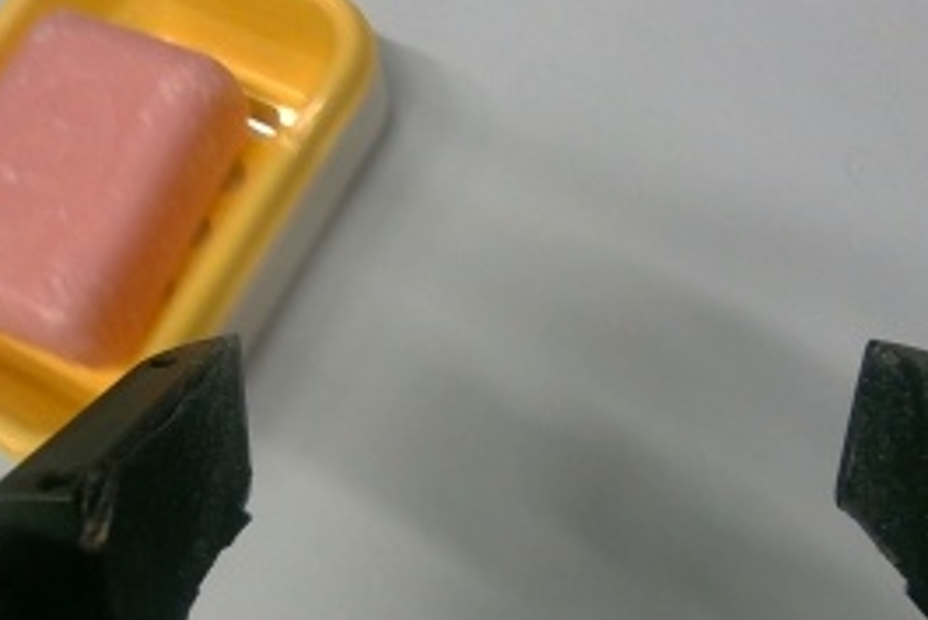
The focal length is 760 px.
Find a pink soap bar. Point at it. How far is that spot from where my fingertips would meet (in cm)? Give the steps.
Where the fingertips would meet: pixel (527, 404), depth: about 11.2 cm
Pink soap bar: pixel (71, 183), depth: about 16.6 cm
Ahead = object depth - fingertip depth = 16.6 - 11.2 = 5.4 cm
Right of the fingertips: about -9.6 cm
Down from the fingertips: about -4.4 cm
Straight-line distance = sqrt(ahead^2 + right^2 + down^2) = sqrt(5.4^2 + (-9.6)^2 + (-4.4)^2) = 11.9 cm
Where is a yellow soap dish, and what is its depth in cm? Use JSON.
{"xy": [302, 22], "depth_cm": 18.8}
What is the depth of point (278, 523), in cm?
18.4
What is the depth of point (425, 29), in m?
0.219
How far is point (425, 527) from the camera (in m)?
0.181
